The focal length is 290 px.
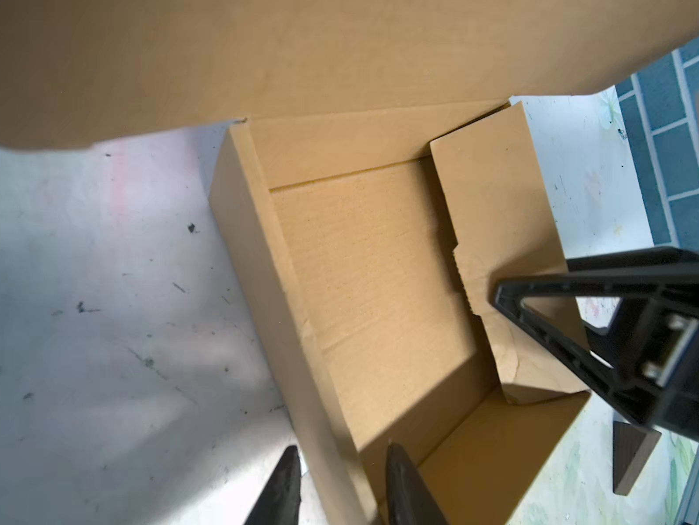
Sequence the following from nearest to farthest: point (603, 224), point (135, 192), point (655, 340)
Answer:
1. point (135, 192)
2. point (655, 340)
3. point (603, 224)

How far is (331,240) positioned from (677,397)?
0.507 ft

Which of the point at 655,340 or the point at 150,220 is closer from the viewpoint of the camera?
the point at 150,220

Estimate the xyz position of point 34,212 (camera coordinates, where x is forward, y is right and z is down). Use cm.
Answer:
(9.0, -9.8, -1.4)

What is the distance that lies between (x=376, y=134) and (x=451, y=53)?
0.04 metres

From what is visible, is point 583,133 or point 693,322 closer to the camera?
point 693,322

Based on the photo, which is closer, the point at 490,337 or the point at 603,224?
the point at 490,337

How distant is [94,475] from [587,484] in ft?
1.12

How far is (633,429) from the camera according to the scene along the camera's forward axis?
0.27m

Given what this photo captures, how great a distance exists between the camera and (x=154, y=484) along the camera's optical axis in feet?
0.31

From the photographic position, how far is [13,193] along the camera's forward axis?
8.8 centimetres

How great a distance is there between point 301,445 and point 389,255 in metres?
0.09

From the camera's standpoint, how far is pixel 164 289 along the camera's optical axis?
10.5cm

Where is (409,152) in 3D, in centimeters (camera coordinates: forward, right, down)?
(16.2, 3.2, -5.4)

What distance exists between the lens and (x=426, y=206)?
0.589 ft

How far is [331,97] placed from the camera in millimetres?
81

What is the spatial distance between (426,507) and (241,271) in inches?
3.45

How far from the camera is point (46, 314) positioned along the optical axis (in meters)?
0.09

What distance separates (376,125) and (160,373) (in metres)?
0.11

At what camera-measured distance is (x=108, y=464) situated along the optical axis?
0.09 metres

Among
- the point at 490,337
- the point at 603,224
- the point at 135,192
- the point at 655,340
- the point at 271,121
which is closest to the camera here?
the point at 271,121

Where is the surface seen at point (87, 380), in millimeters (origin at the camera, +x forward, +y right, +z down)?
(90, -83, 35)

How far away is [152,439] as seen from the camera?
3.75 inches
